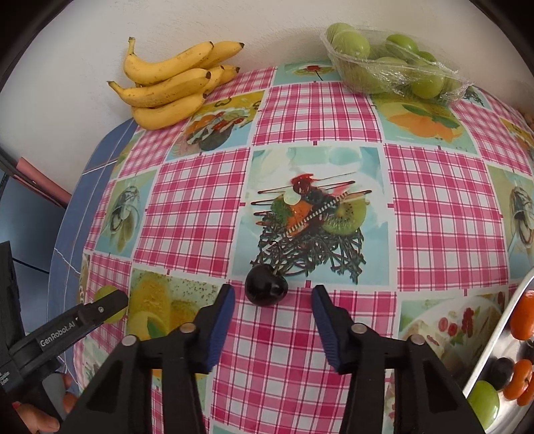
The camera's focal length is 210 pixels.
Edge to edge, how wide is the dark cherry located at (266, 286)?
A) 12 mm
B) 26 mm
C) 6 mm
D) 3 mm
B) 26 mm
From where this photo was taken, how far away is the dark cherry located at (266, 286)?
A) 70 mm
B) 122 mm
B) 122 mm
